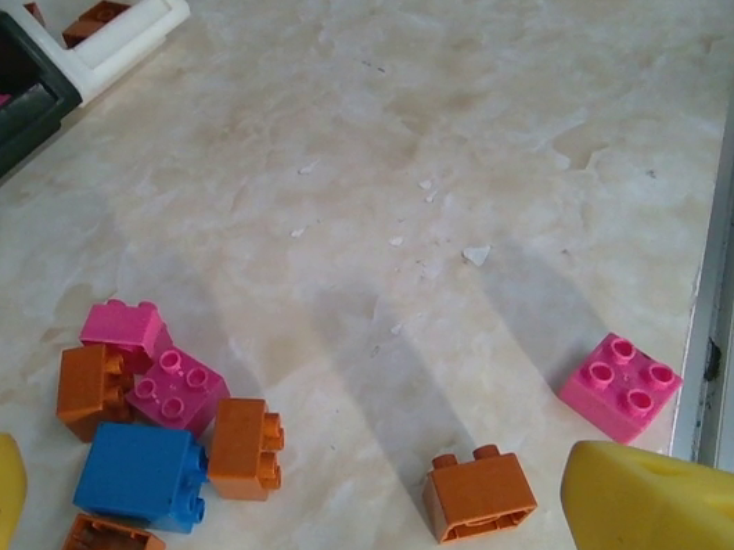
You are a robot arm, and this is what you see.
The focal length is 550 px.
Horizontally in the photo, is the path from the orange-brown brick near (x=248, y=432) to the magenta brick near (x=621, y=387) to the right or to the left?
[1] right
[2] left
1
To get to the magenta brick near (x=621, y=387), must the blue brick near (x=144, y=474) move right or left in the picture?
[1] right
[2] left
1
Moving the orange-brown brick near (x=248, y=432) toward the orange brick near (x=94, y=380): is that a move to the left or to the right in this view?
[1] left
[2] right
1
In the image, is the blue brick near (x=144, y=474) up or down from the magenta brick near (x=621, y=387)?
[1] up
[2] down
2
